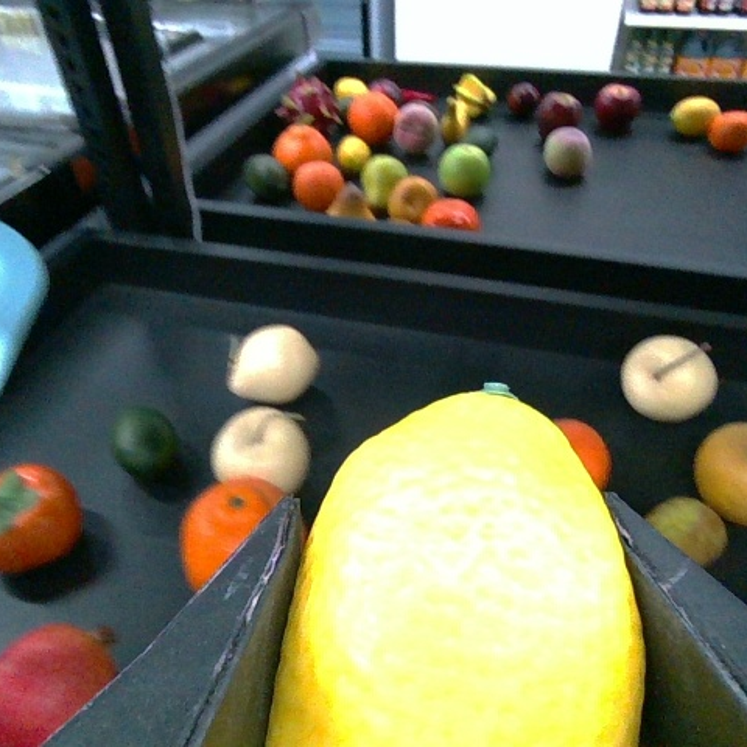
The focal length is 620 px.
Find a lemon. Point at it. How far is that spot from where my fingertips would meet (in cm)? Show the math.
Where the fingertips would meet: pixel (437, 520), depth ≈ 10.0 cm
Lemon: pixel (462, 613), depth ≈ 7.2 cm
Ahead = object depth - fingertip depth = 7.2 - 10.0 = -2.8 cm
Right of the fingertips ≈ 0.1 cm
Down from the fingertips ≈ 0.5 cm
Straight-line distance = sqrt(ahead^2 + right^2 + down^2) = sqrt((-2.8)^2 + 0.1^2 + 0.5^2) = 2.8 cm
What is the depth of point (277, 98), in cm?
120.9
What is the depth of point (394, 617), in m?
0.073
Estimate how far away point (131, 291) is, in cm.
81.7
